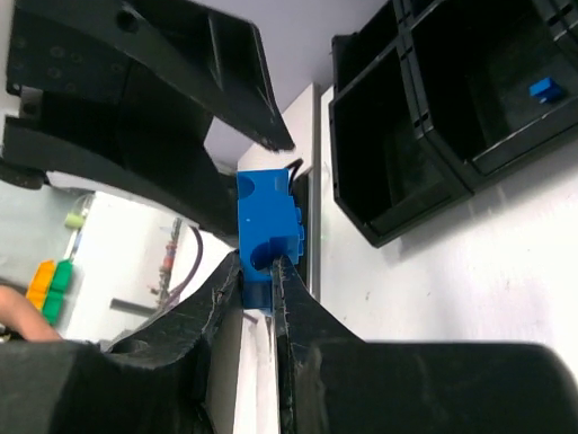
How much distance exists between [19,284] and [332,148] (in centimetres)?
241.8

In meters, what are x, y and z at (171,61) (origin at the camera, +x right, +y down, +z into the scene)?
(-0.045, -0.060, 0.168)

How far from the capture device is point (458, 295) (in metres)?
0.386

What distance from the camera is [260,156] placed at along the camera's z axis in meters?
0.879

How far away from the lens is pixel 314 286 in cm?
57.0

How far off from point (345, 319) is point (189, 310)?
16.86 inches

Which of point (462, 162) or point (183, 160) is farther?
point (462, 162)

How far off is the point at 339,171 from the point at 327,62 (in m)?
0.358

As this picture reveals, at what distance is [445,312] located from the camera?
0.391 metres

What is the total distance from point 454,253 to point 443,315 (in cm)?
5.7

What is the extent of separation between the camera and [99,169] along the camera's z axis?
202 millimetres

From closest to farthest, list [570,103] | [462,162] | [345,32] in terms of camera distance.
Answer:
[570,103]
[462,162]
[345,32]

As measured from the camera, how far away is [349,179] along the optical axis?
47.2 centimetres

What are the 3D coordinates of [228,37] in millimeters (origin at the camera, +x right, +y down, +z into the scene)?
(-28, -82, 199)

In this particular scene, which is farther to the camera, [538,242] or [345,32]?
[345,32]

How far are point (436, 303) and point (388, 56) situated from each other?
9.93 inches

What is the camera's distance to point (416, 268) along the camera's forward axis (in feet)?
1.438

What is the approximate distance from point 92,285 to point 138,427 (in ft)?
8.017

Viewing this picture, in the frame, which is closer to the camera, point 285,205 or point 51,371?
point 51,371

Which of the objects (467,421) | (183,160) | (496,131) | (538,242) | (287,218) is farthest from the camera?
(496,131)

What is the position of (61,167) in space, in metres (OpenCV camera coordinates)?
(-0.107, -0.023, 0.203)

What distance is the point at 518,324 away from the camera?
0.332 meters

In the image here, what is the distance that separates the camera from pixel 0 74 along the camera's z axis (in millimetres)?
191
